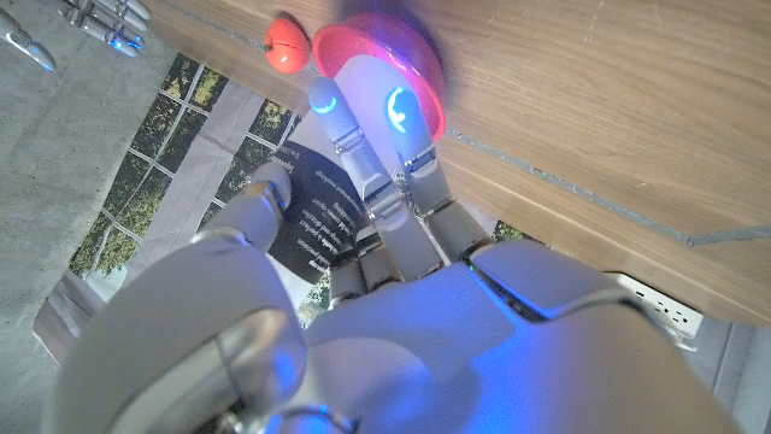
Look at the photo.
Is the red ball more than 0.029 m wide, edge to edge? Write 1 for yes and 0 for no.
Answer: 1
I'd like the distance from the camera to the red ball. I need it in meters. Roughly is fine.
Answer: 0.34 m
